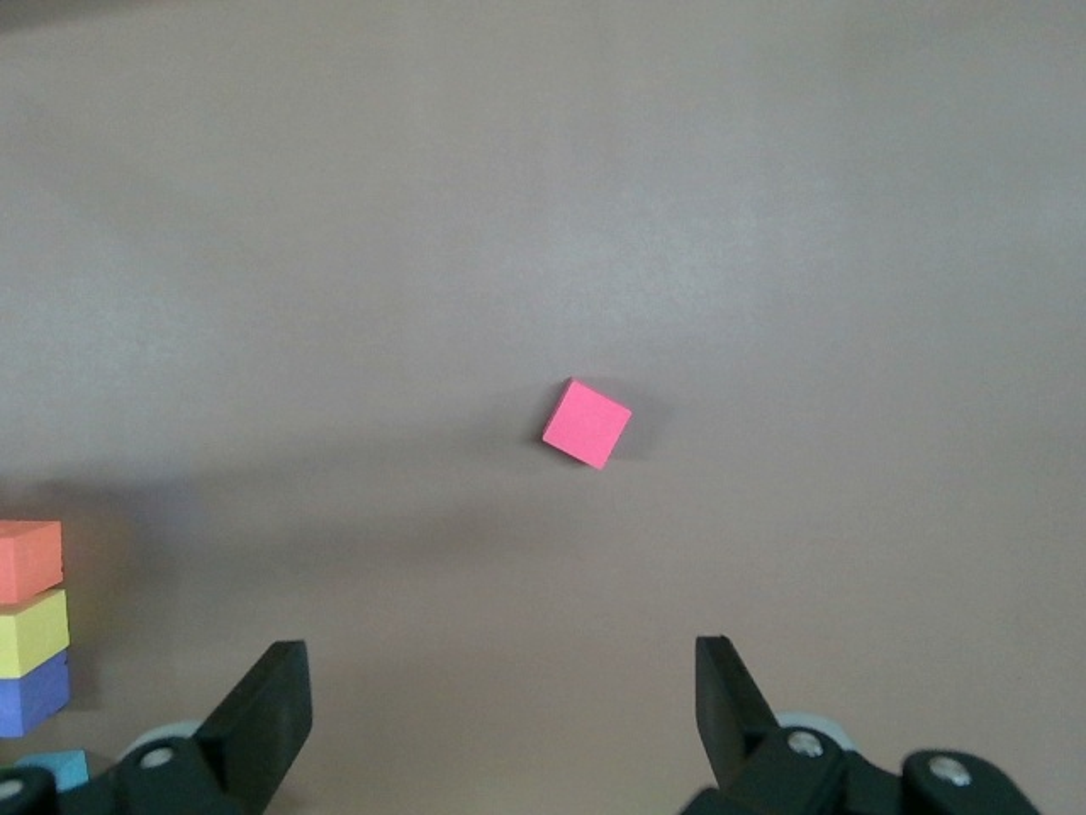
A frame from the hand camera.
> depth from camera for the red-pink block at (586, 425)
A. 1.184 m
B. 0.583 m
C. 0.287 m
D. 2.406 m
B
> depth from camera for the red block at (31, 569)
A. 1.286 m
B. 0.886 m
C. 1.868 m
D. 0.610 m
D
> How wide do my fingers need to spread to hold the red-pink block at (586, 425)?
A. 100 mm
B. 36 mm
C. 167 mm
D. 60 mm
D
